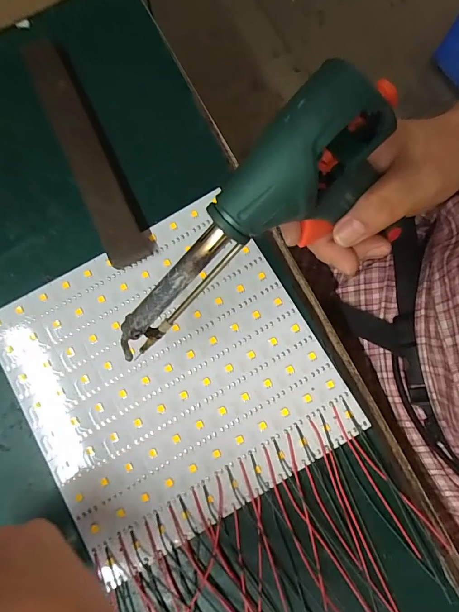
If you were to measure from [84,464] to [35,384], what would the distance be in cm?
6.9

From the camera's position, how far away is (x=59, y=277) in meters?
0.275

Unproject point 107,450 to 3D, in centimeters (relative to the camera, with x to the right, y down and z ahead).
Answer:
(-8.8, 10.4, 25.3)

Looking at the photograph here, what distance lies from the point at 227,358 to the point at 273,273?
0.074 m

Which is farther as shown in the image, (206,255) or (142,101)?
(142,101)

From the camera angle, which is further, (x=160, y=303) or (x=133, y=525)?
(x=133, y=525)

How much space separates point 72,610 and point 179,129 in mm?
319

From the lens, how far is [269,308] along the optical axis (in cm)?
26.9

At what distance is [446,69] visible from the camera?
1.260 metres

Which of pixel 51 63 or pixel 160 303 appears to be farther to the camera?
pixel 51 63

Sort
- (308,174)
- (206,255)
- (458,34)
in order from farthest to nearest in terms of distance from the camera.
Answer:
(458,34), (206,255), (308,174)

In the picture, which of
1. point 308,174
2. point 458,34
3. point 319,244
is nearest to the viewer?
point 308,174

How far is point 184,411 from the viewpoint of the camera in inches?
10.20

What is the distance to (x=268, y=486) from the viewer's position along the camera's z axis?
9.79 inches

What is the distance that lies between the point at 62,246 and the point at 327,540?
11.48 inches

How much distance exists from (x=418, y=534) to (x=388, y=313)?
0.179m

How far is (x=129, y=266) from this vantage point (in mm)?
276

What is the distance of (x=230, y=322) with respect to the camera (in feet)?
0.878

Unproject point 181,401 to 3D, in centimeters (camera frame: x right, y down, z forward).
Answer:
(-3.6, 7.1, 26.0)

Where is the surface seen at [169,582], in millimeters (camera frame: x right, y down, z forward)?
(-40, 188, 238)

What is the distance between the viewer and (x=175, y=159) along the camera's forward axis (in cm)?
29.3

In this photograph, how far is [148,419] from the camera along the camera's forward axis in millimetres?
259
